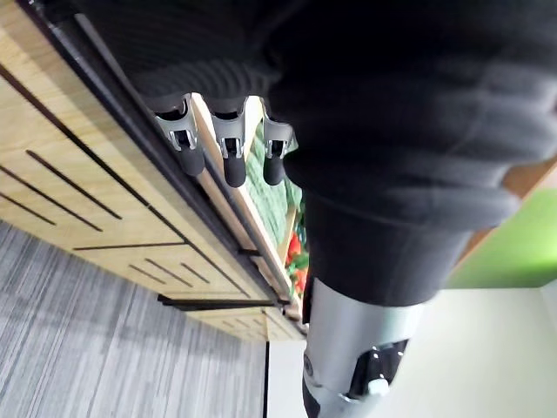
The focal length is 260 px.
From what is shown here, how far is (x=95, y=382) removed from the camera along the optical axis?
0.872m

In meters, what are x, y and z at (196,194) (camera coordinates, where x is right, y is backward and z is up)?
(-0.148, -0.435, 0.038)

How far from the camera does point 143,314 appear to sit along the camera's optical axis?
1081 millimetres

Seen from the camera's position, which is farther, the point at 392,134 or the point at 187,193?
the point at 187,193

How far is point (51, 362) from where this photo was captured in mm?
755

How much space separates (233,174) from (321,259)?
0.134m

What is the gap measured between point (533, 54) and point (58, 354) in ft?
3.642

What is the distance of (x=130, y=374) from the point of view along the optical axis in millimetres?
1000

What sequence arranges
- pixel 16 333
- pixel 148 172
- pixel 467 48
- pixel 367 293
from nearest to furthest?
pixel 467 48
pixel 367 293
pixel 148 172
pixel 16 333

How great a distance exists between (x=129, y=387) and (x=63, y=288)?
47.7cm

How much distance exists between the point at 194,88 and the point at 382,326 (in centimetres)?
7.9

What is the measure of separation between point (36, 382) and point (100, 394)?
23.1cm

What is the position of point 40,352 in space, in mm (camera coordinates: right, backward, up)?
(-688, -731, -376)

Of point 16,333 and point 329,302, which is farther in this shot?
point 16,333

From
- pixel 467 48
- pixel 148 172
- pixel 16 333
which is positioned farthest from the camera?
pixel 16 333

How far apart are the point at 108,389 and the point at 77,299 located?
0.348 metres

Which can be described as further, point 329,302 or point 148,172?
point 148,172

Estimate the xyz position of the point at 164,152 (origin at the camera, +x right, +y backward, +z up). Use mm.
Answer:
(-164, -354, 87)

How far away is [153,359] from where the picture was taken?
1120 millimetres

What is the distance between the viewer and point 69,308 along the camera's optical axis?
0.814 metres

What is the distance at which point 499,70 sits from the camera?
0.125 ft

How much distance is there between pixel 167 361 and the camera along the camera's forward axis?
120.4 cm

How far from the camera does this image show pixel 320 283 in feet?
0.212
